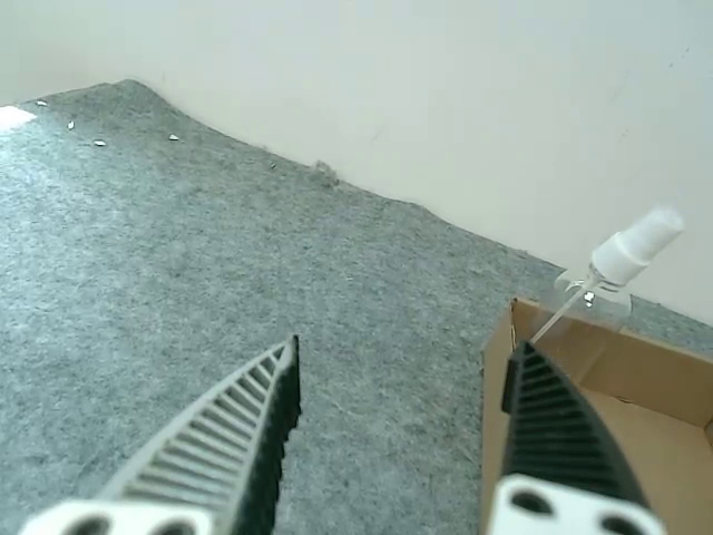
Prompt: How far does the box at <607, 373> lie from the point of view of this shot? No need to be exact.
Response: ~33 cm

Prompt: pixel <337, 438> further from lens than pixel <540, 44>
True or false?
Response: False

Prompt: How far back from the lens is pixel <188, 346>? No need to be exact.
Response: ~30 cm

Prompt: Measure how far the box at <607, 373> and pixel <489, 382> are from each other. No need to be exact.
Response: ~8 cm

Prompt: Give the 3D distance separating pixel <337, 438> and pixel <540, 44>. No need to be exact.
Response: ~33 cm

